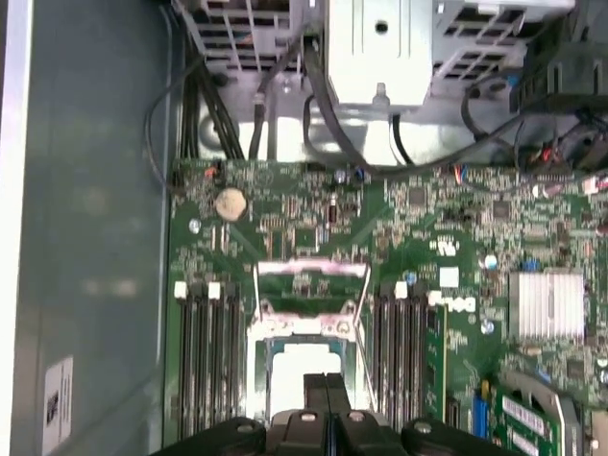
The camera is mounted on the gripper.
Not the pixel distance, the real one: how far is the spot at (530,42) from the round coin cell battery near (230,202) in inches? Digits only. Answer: 7.7
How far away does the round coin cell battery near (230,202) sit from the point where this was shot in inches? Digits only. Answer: 9.6
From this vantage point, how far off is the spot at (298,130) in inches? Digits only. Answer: 10.6
